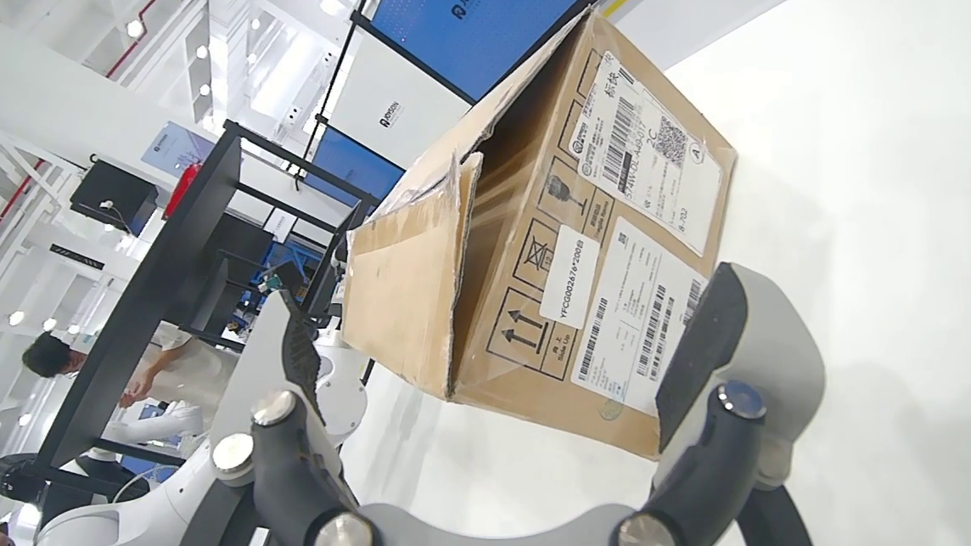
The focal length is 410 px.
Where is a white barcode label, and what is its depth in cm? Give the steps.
Location: (638, 324)
Endpoints: (606, 395), (662, 248)
Size in pixels = √((662 - 606)² + (395 - 248)²) = 157 px
Physical size ≈ 9.9 cm
Depth = focal length × physical size / size in pixels = 410 × 9.9 / 157 = 25.9 cm
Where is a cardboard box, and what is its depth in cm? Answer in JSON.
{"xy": [532, 272], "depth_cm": 21.3}
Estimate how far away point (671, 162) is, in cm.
27.8
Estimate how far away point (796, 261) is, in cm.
24.7
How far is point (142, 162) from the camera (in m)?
2.884
